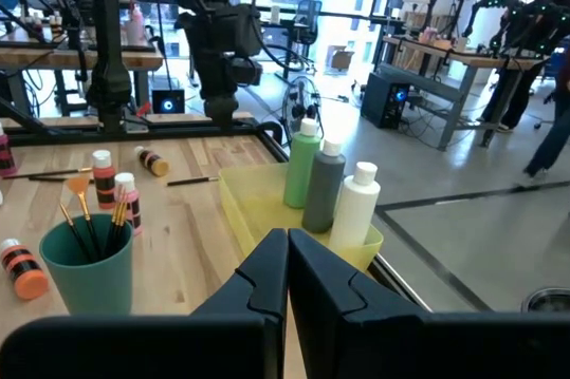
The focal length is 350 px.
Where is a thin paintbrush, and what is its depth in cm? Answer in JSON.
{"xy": [69, 221], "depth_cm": 36.1}
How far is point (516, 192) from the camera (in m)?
2.613
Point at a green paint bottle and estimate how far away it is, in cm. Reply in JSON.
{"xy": [307, 140], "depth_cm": 58.1}
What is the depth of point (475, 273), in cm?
178.0
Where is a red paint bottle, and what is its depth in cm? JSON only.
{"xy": [102, 168], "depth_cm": 55.4}
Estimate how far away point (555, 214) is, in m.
2.374
